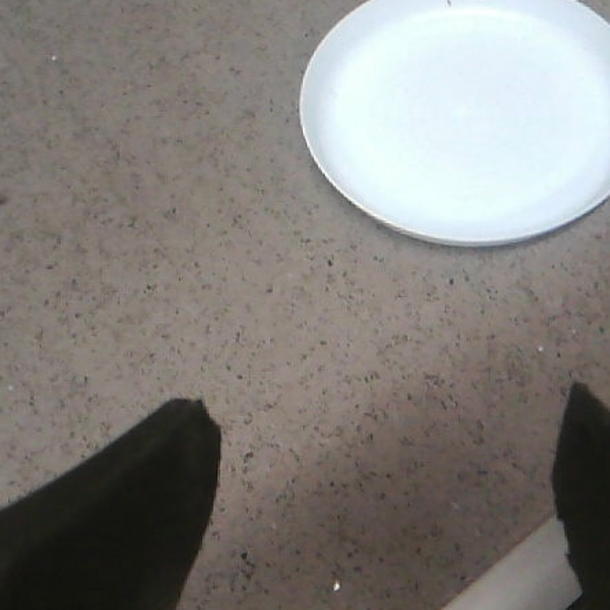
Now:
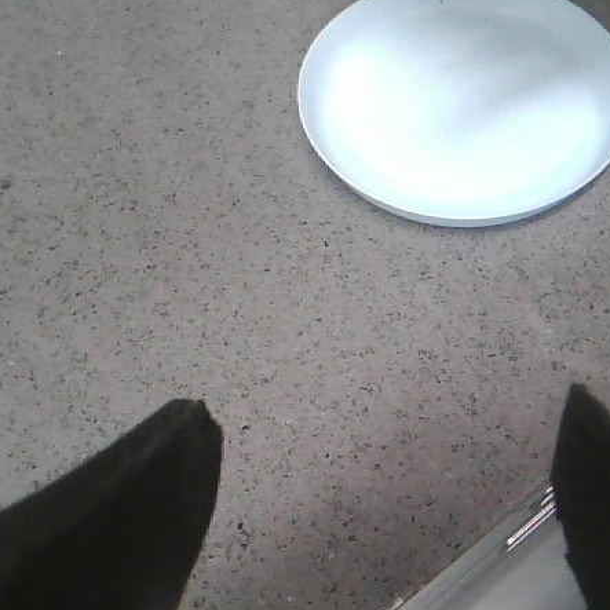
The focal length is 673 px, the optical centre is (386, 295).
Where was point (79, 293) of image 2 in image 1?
[78, 315]
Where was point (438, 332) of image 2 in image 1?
[445, 356]
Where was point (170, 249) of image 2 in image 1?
[170, 268]
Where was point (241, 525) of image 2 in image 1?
[245, 555]
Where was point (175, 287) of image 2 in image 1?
[176, 307]
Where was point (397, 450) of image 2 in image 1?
[402, 479]
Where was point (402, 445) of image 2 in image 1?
[408, 474]
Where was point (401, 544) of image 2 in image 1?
[407, 579]
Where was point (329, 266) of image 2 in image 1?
[333, 286]
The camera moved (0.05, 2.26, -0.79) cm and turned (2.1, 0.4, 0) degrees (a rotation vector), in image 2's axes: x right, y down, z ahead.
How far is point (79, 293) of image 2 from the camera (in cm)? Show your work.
Same point in image 1: (78, 315)
Lens distortion: small
Corrected for the turn = (78, 315) rotated by (-2.1, -0.4, 0) degrees = (72, 340)
Parallax in y = 340 - 293 = 47 px
Pixels from centre = 340 - 295 = 45 px
Depth = (focal length × move down - pixels from centre × move ahead) / parallax = (673 × 2.26 - 45 × (-0.79)) / 47 = (1520.98 - (-35.55)) / 47 = 1556.53 / 47 = 33.1 cm
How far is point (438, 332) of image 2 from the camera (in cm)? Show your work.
Same point in image 1: (445, 356)
Lens distortion: small
Corrected for the turn = (445, 356) rotated by (-2.1, -0.4, 0) degrees = (440, 381)
Parallax in y = 381 - 332 = 49 px
Pixels from centre = 381 - 295 = 86 px
Depth = (focal length × move down - pixels from centre × move ahead) / parallax = (673 × 2.26 - 86 × (-0.79)) / 49 = (1520.98 - (-67.94)) / 49 = 1588.92 / 49 = 32.4 cm
